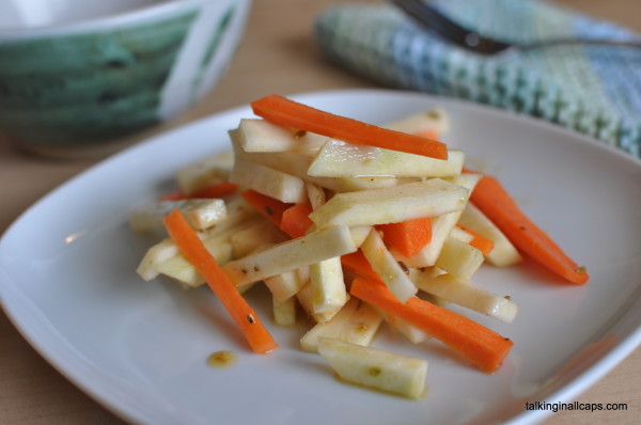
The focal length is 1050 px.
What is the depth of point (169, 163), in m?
0.405
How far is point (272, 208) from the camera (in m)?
0.328
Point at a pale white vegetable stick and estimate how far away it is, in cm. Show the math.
Pixel: (302, 167)
Opposite edges: (234, 147), (405, 182)
Size in the image = sqrt((405 - 234)^2 + (182 - 147)^2) = 175 px
Actual size: about 5.3 cm
Depth = focal length * actual size / size in the image = 1050 * 5.3 / 175 = 31.8 cm
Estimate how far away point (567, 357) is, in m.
0.291
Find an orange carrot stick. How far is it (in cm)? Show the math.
Pixel: (343, 127)
Opposite edges: (251, 104), (446, 153)
Size in the image = sqrt((446 - 251)^2 + (153 - 104)^2) = 201 px
Actual size: about 6.0 cm
Depth = focal length * actual size / size in the image = 1050 * 6.0 / 201 = 31.3 cm
